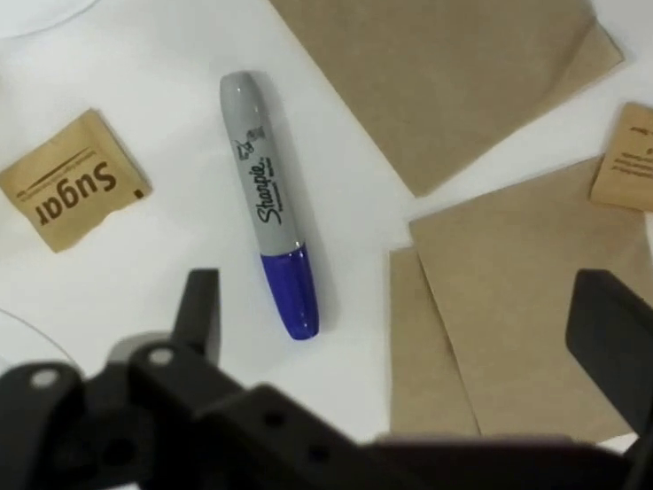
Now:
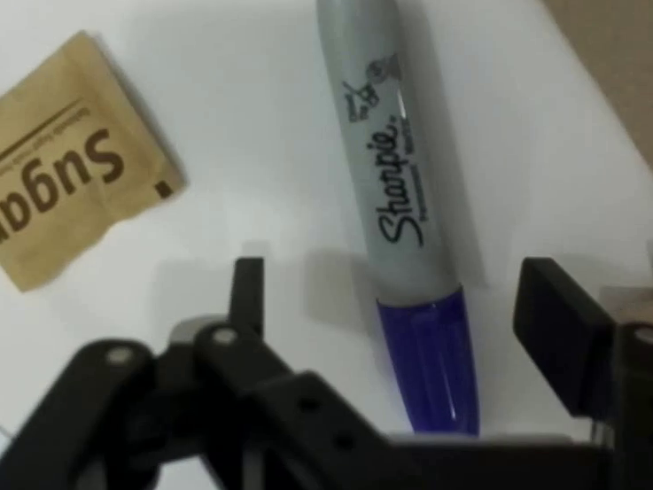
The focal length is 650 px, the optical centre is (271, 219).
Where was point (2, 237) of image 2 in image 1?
[44, 222]
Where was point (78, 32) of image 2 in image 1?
[88, 108]
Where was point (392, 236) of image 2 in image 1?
[264, 219]
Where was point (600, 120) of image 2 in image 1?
[373, 156]
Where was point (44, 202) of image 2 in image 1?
[70, 202]
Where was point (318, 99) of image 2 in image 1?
[223, 145]
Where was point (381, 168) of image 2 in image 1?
[257, 184]
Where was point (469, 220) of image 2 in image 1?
[309, 208]
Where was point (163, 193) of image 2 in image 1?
[138, 196]
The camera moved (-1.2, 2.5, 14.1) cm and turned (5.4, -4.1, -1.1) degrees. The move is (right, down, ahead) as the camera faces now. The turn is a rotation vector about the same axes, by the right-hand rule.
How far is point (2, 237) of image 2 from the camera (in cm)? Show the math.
In image 1: (44, 222)
Lens distortion: small
Without the rotation = (44, 222) rotated by (-5.4, 4.1, 1.1) degrees = (94, 279)
Shift in x = 94 - 2 = 92 px
Pixels from centre = 94 - 271 = -177 px
Depth = (focal length * move right - pixels from centre * move ahead) / shift = (650 * (-1.2) - (-177) * 14.1) / 92 = (-780 - (-2495.7)) / 92 = 1715.7 / 92 = 18.6 cm
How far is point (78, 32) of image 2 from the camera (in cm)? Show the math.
In image 1: (88, 108)
Lens distortion: small
Without the rotation = (88, 108) rotated by (-5.4, 4.1, 1.1) degrees = (141, 169)
Shift in y = 169 - 32 = 137 px
Pixels from centre = 169 - 219 = -50 px
Depth = (focal length * move down - pixels from centre * move ahead) / shift = (650 * 2.5 - (-50) * 14.1) / 137 = (1625 - (-705)) / 137 = 2330 / 137 = 17.0 cm
